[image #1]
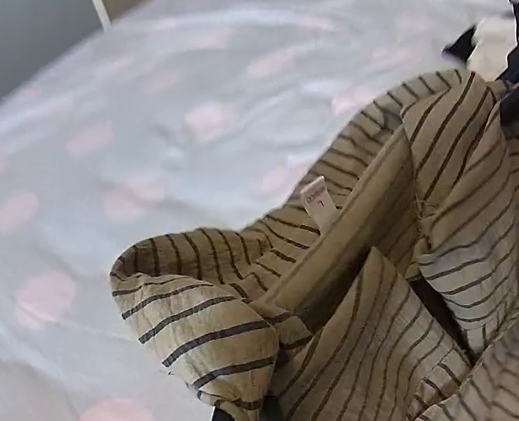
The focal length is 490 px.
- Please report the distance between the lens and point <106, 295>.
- 42.7 cm.
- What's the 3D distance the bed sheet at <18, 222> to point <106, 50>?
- 48.5 cm.
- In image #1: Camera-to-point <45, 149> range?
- 66.3 cm.
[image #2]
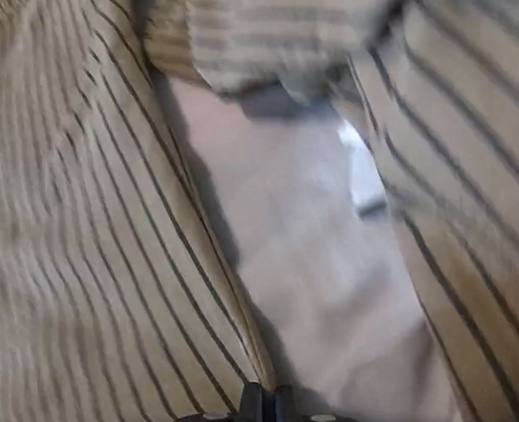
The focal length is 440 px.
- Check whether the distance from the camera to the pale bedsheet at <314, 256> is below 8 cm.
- No.
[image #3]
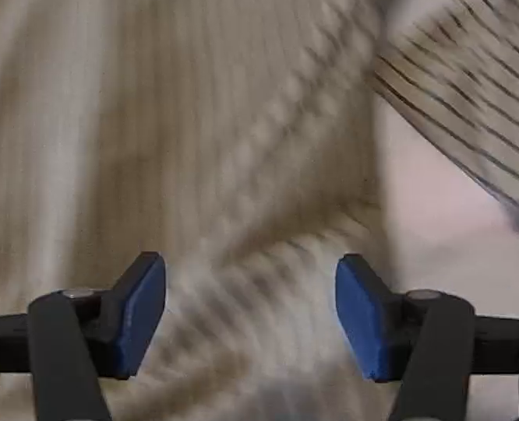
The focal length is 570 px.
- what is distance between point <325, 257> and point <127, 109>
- 16.1 cm.
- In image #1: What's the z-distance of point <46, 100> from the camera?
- 79.9 cm.
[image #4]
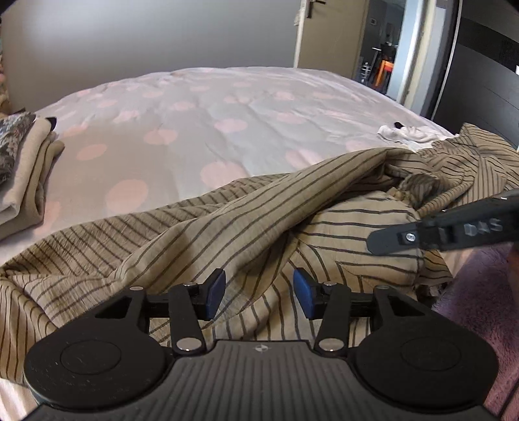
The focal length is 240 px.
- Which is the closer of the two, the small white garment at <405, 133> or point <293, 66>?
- The small white garment at <405, 133>.
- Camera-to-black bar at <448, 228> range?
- 10.4 cm.
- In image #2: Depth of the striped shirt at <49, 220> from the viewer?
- 25.4 cm.
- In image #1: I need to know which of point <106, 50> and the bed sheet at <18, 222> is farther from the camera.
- Point <106, 50>.
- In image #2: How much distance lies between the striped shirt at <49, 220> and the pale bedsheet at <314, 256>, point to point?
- 16.8 cm.
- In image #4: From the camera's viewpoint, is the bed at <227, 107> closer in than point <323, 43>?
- Yes.
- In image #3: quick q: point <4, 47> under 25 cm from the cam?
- No.
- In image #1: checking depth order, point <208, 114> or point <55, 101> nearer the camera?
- Point <208, 114>.
